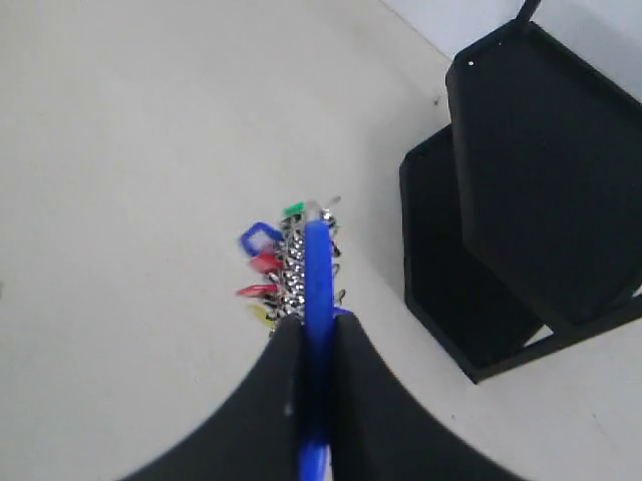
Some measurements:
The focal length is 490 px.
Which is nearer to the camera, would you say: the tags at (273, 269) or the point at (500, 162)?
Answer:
point at (500, 162)
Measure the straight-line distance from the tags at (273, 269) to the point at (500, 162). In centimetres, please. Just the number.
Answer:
24.9
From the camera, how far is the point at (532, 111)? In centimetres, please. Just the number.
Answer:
43.3
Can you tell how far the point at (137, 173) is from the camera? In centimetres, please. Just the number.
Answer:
55.9
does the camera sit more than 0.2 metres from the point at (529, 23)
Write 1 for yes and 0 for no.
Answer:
1
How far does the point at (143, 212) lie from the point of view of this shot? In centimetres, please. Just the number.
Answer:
53.6
